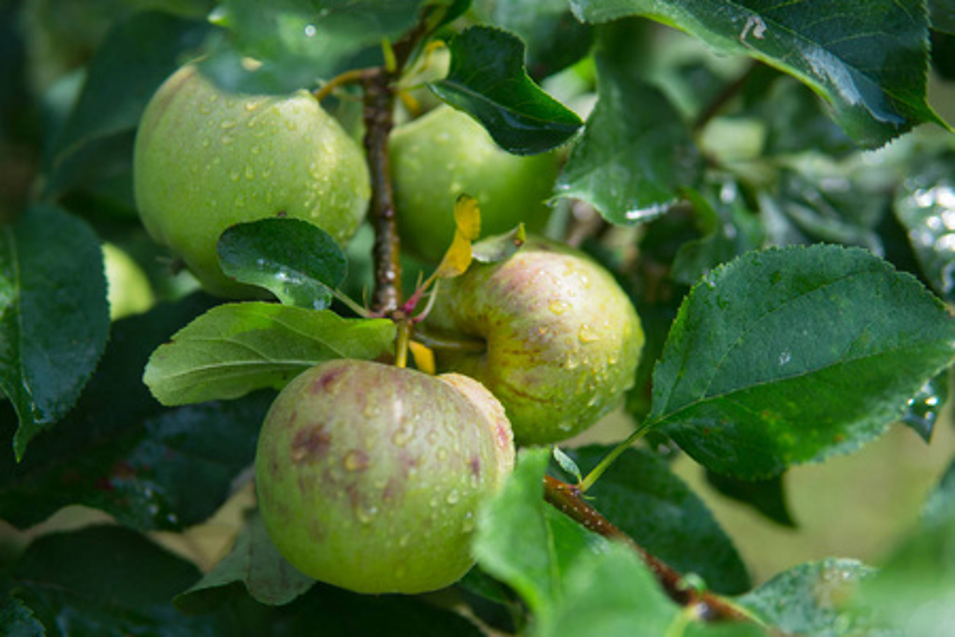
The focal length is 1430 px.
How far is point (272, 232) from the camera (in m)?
0.398
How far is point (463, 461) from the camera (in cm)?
36.7
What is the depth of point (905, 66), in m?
0.415
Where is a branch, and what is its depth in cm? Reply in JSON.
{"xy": [383, 168], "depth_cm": 44.9}
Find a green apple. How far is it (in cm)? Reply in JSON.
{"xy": [380, 474], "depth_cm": 35.9}
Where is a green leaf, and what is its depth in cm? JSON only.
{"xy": [257, 351], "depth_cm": 40.3}
